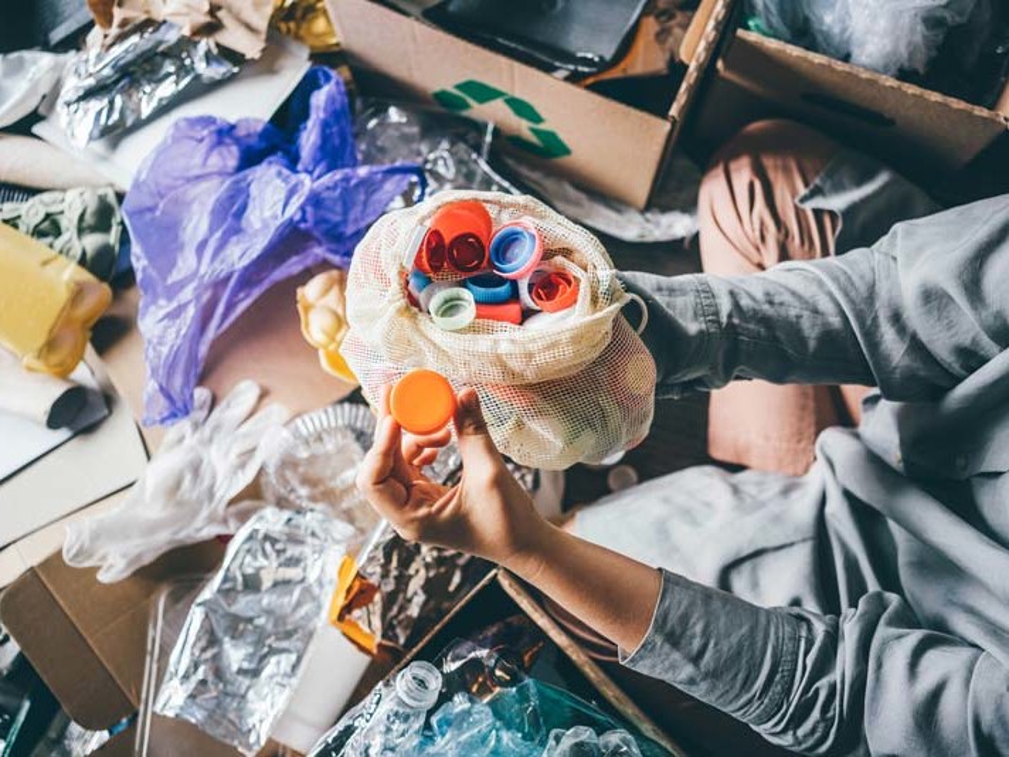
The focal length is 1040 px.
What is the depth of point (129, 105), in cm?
92.2
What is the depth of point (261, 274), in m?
0.891
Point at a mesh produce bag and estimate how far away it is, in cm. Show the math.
Position in the image: (510, 362)
Opposite edges: (352, 262), (652, 410)
Apparent size = sqrt((652 - 352)^2 + (410 - 262)^2) = 335 px
Physical size: about 20.2 cm
Depth = focal length * physical size / apparent size = 1040 * 20.2 / 335 = 62.7 cm
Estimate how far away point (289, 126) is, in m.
0.950
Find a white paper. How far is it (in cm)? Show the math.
Position in the image: (210, 102)
Opposite edges: (77, 156), (306, 63)
Apparent size = sqrt((306 - 77)^2 + (156 - 63)^2) = 247 px
Physical size: about 22.2 cm
Depth = focal length * physical size / apparent size = 1040 * 22.2 / 247 = 93.5 cm
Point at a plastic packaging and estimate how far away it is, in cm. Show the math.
Position in the image: (243, 224)
Opposite edges: (146, 420), (345, 91)
Apparent size = sqrt((345 - 146)^2 + (420 - 91)^2) = 385 px
Physical size: about 32.3 cm
Depth = focal length * physical size / apparent size = 1040 * 32.3 / 385 = 87.3 cm
